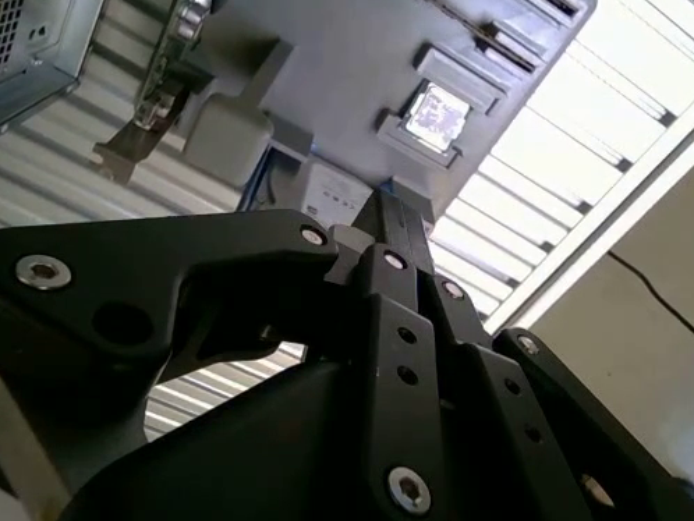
point x=268, y=471 depth (from camera)	6.6 cm
viewer distance to point x=540, y=103	34.8 cm
point x=87, y=59 compared to point x=425, y=442, nearer	point x=425, y=442
camera range to point x=7, y=330	6.6 cm
point x=521, y=224 distance to camera	40.0 cm
